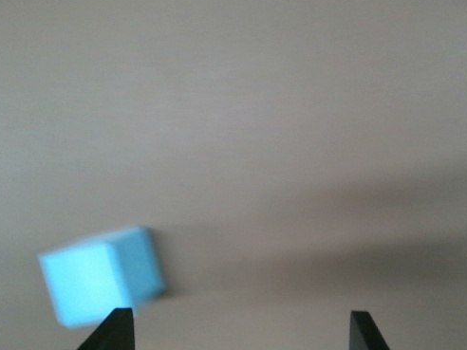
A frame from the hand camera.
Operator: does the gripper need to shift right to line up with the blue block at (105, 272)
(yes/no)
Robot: no
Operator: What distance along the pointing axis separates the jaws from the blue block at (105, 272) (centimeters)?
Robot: ~11.8 cm
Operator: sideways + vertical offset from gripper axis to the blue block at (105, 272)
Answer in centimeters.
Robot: 11.4 cm left, 2.2 cm down
